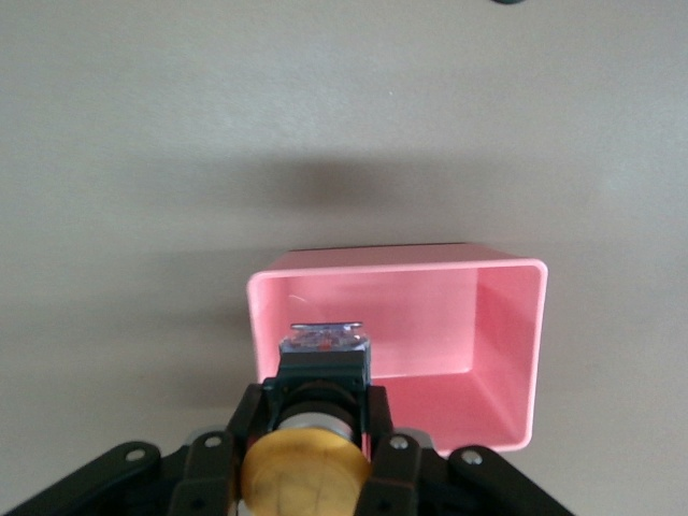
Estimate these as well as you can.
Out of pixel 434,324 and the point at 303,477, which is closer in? I'd say the point at 303,477.
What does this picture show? A black robot gripper with a round yellowish part is positioned over an open pink container on a plain grey surface.
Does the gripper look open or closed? It looks closed
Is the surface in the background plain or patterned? Plain, with soft shadows
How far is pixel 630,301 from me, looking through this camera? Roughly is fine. I'd estimate 29 centimetres.
